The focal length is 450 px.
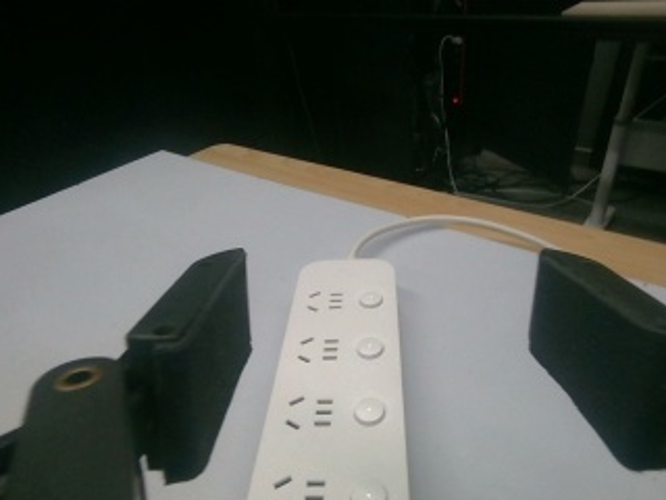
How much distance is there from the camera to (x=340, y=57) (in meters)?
1.502

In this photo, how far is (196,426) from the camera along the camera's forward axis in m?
0.070

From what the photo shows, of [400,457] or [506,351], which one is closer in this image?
[400,457]

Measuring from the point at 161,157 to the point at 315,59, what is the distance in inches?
39.51

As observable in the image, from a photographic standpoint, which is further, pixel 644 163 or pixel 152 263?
pixel 644 163

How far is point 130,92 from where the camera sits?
86.9 cm

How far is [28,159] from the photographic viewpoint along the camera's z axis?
2.252 ft

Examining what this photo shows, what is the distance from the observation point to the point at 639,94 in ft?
5.198

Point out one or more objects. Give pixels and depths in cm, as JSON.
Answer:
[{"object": "strip", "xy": [338, 384], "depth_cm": 23.4}]

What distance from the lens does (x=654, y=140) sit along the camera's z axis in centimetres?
138.7

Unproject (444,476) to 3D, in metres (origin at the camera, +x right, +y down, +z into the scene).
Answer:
(0.054, 0.110, 0.218)

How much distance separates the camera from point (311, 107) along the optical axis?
5.170ft

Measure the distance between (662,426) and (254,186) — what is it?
490 millimetres

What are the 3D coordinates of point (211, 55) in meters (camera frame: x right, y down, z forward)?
(-0.301, -0.482, 1.120)

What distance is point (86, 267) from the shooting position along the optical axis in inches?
16.00

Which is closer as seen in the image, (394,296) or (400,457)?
(400,457)

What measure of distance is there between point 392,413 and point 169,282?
235 millimetres

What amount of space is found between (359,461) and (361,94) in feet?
4.989
